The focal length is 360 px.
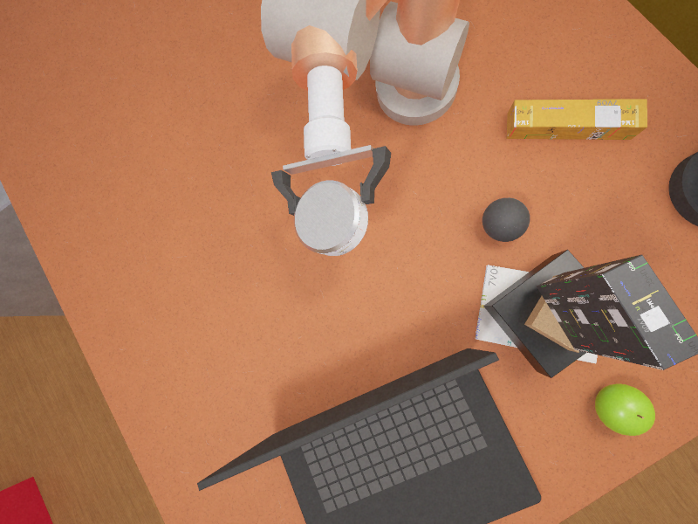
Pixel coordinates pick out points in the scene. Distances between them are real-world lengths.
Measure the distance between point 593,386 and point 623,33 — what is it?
1.858 ft

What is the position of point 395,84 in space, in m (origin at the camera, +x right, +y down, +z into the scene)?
(0.071, -0.272, 0.556)

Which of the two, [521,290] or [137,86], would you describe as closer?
[521,290]

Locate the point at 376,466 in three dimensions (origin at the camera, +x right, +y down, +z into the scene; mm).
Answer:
(42, 311, 551)

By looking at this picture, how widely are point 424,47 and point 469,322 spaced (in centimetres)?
40.4

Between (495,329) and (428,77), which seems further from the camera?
(495,329)

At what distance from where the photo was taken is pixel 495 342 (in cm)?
55.4

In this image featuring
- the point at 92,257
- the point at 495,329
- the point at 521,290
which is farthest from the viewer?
the point at 92,257

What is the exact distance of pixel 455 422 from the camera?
54.3cm

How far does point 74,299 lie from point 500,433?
77.1cm

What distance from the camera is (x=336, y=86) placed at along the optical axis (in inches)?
16.97

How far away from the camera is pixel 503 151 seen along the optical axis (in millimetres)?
597

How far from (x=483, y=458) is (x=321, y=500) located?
254mm

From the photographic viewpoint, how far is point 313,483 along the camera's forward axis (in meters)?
0.562

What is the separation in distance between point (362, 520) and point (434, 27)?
704 millimetres

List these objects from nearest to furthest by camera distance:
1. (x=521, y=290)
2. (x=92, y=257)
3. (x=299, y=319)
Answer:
(x=521, y=290)
(x=299, y=319)
(x=92, y=257)

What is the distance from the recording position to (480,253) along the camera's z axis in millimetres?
582

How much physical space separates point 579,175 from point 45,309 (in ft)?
5.066

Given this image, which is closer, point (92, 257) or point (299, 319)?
point (299, 319)

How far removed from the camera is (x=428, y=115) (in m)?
0.595

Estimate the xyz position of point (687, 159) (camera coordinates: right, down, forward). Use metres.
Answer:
(0.500, -0.152, 0.536)

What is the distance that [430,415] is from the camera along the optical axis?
550 mm

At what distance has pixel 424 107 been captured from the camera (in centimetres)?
59.1
